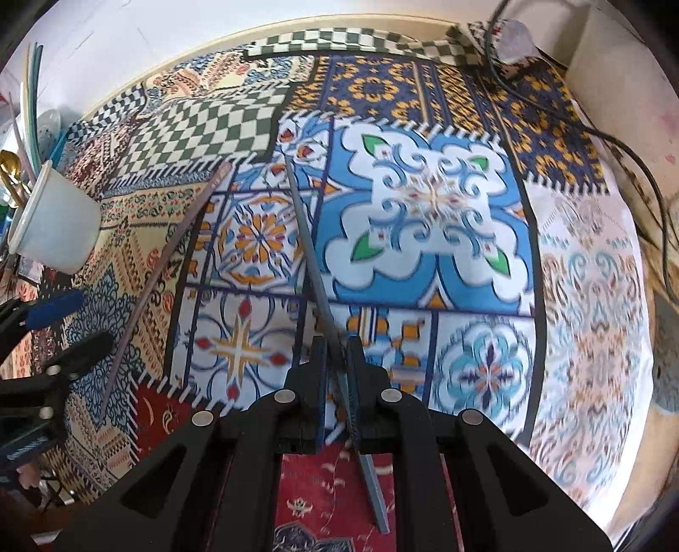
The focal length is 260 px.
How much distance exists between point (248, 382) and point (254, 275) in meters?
0.059

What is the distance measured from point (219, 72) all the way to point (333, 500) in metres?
0.387

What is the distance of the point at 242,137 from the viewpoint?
176 millimetres

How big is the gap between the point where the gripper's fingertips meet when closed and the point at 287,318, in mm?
30

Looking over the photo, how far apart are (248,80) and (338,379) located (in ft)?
0.934

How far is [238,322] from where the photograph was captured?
0.136m

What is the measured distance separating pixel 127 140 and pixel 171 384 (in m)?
0.296

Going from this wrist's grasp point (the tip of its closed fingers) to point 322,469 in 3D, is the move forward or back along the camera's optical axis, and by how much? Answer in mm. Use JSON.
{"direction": "back", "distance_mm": 19}

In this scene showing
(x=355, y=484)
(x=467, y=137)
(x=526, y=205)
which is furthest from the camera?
(x=467, y=137)

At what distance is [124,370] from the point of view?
13.6 centimetres

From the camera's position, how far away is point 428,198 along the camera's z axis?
0.140 meters

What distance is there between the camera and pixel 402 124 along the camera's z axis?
0.529 feet

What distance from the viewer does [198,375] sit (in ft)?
0.428

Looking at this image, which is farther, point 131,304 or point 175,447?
point 131,304

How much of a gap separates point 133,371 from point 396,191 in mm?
210

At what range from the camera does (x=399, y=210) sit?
0.458 feet

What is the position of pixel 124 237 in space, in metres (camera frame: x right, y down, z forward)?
(-0.174, -0.036, 0.167)

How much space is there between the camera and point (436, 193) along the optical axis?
0.460 feet

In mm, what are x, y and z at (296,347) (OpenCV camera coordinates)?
(-18, 34, 128)

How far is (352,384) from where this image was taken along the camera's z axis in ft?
0.288

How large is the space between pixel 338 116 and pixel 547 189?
163 mm

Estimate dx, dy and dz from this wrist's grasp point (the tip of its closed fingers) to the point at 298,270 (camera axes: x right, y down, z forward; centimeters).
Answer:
(-1.9, -4.2, 0.9)

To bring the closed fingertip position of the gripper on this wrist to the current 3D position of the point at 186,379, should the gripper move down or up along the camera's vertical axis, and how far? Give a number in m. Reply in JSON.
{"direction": "down", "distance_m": 0.022}

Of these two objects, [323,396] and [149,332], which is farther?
[149,332]

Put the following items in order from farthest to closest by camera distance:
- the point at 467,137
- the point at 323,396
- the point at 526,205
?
the point at 467,137 > the point at 526,205 > the point at 323,396

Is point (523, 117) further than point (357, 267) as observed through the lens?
Yes

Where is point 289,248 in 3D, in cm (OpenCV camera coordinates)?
(-2.3, -1.8, 14.2)
